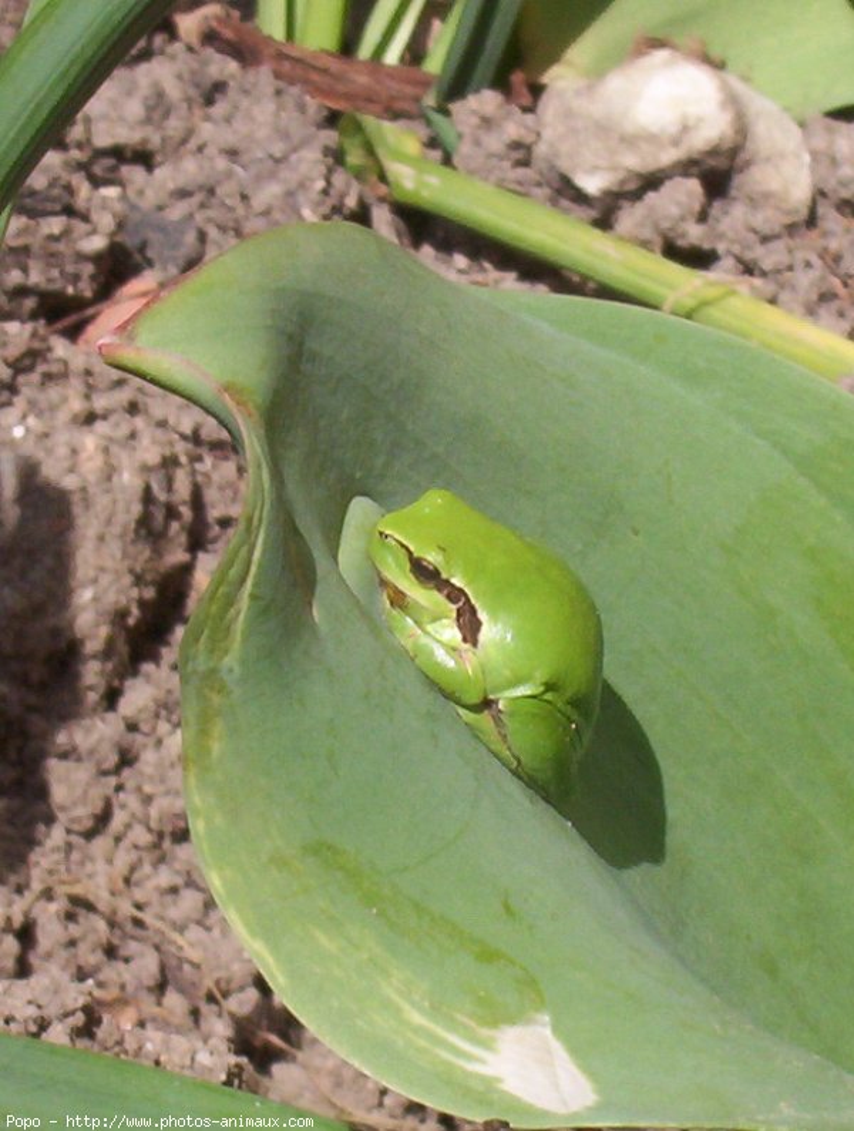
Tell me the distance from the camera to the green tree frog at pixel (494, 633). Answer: about 25.2 cm
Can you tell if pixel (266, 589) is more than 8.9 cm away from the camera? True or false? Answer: true
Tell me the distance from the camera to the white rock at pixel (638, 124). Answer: about 33.8 cm
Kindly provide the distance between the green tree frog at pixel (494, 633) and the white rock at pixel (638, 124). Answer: about 12.4 cm
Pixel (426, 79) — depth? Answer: about 35.3 cm
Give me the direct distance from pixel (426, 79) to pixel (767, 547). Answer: about 14.9 cm
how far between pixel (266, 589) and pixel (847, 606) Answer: about 8.1 cm
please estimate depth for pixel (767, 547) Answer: about 23.8 cm
